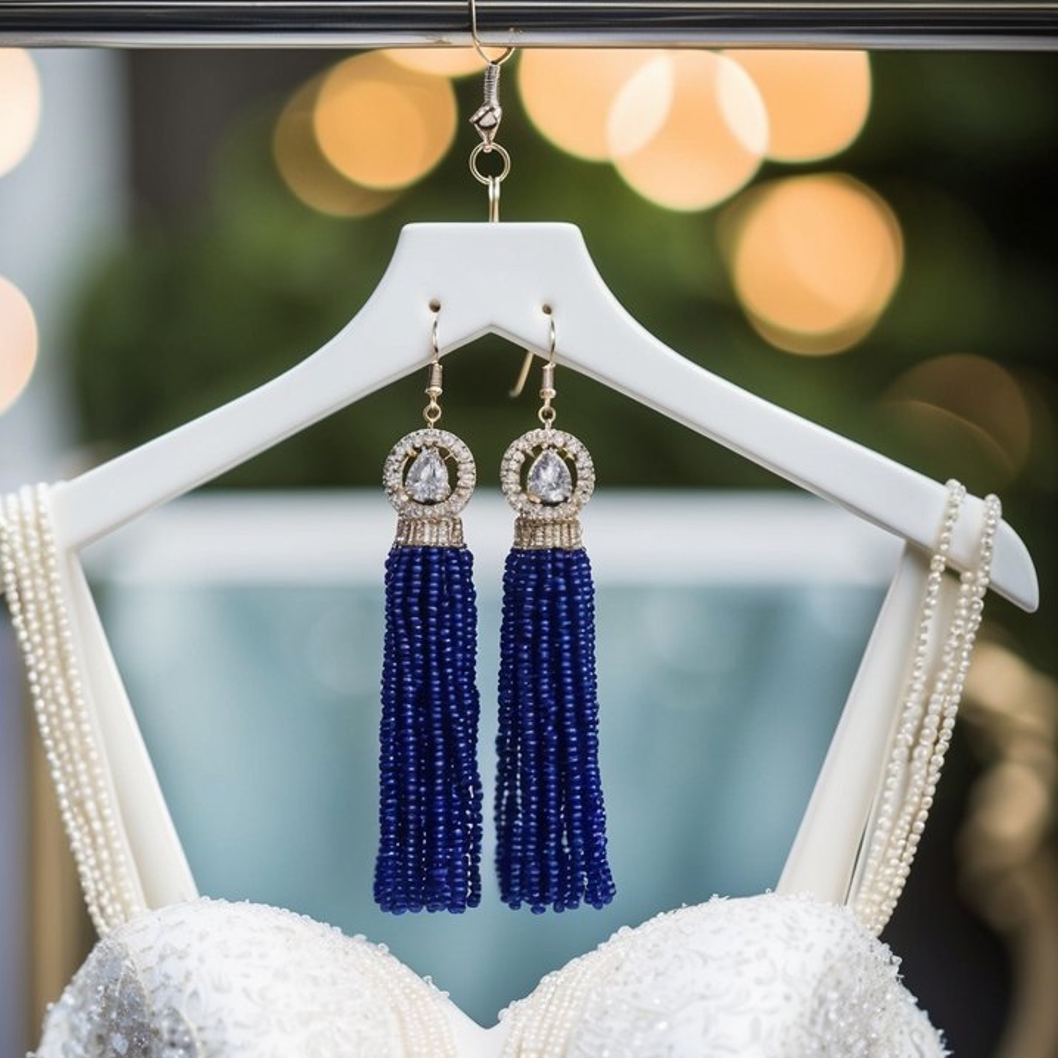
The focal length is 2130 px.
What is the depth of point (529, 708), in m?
0.717
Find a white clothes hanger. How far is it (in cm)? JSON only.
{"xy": [594, 348], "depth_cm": 71.3}
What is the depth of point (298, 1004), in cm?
68.5
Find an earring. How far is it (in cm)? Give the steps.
Pixel: (428, 678)
Opposite edges: (428, 909), (433, 324)
Size in the image = sqrt((433 - 428)**2 + (909 - 324)**2) = 585 px
Physical size ~ 19.7 cm
Distance = focal length * physical size / size in the image = 2130 * 19.7 / 585 = 71.7 cm
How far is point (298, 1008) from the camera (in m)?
0.684
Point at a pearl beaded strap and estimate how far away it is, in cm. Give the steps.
Pixel: (923, 722)
Opposite edges: (868, 926), (986, 495)
Size in the image = sqrt((986 - 868)**2 + (926 - 495)**2) = 447 px
Physical size ~ 15.2 cm
Distance = focal length * physical size / size in the image = 2130 * 15.2 / 447 = 72.4 cm
